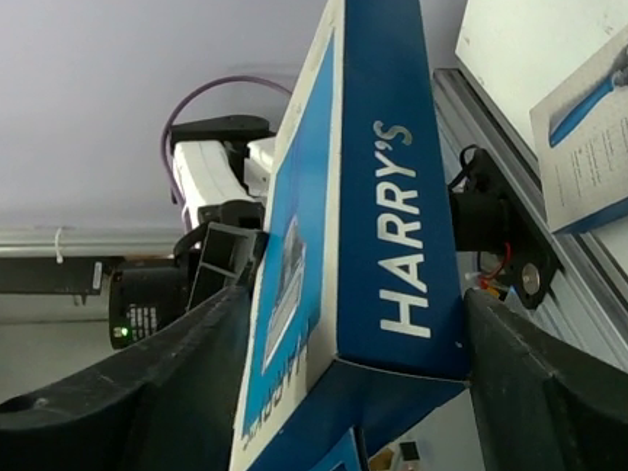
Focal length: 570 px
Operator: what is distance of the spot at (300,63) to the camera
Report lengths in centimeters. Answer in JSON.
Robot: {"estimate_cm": 76}
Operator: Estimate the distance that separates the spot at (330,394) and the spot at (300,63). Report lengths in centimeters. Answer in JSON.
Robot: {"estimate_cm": 68}
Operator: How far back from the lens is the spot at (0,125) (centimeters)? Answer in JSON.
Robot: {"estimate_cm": 76}
